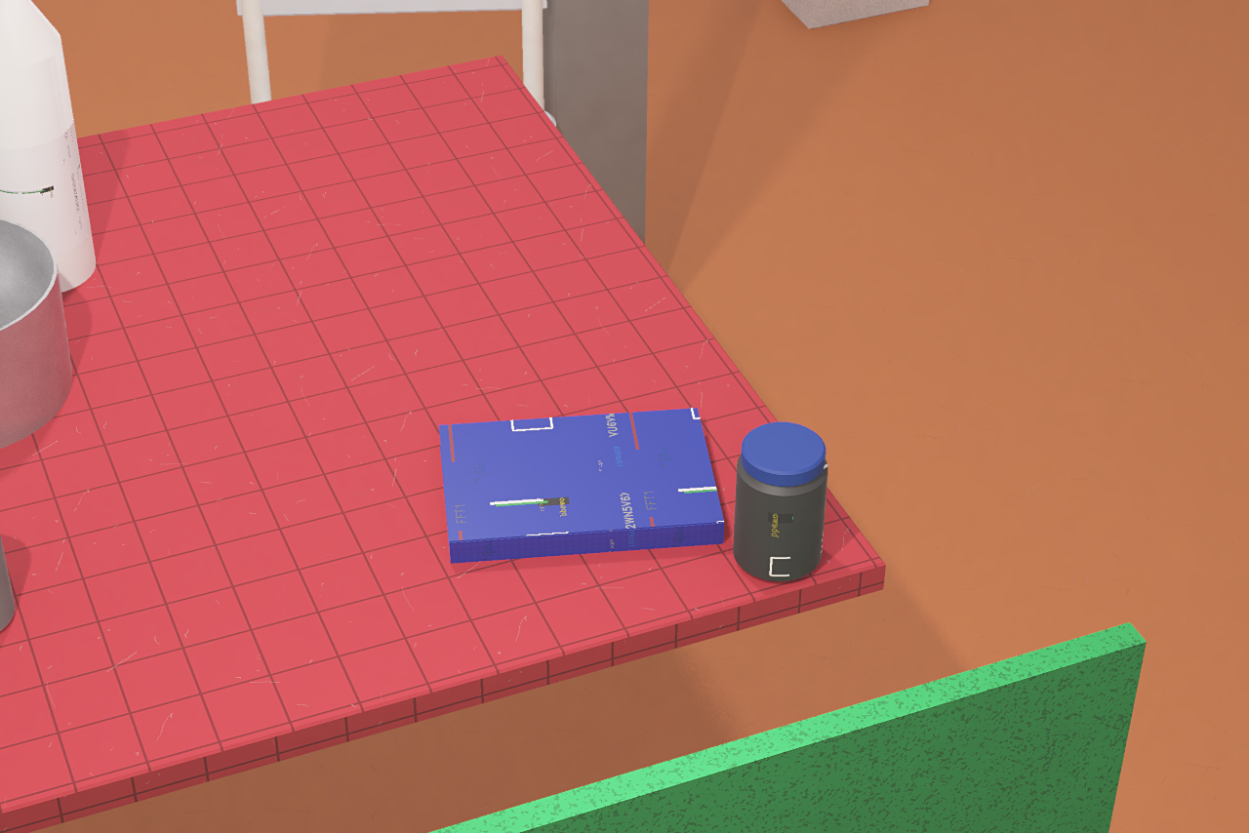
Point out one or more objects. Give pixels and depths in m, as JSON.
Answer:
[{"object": "book", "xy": [578, 486], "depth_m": 1.893}]

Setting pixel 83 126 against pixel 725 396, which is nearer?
pixel 725 396

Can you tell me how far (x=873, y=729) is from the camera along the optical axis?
1461 mm

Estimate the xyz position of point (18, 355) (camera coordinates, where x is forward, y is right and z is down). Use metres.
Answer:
(1.924, -0.495, -0.050)

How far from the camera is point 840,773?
1474mm

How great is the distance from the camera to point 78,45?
439.9cm

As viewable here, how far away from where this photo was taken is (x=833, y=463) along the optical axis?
3.441m

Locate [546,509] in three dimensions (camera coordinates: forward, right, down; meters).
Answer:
(1.870, -0.062, 0.074)

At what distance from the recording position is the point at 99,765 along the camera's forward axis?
1.679 m

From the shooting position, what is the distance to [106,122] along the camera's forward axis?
4.181 meters

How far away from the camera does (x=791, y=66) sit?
14.293 ft

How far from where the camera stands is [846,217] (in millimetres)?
3959

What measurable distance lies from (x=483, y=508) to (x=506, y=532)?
3.4 cm

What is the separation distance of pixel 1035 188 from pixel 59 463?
2.431m

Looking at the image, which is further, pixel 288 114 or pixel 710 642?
pixel 710 642

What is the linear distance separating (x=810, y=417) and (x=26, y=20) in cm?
175.2

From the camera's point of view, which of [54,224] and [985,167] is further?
[985,167]

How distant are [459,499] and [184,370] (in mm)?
321
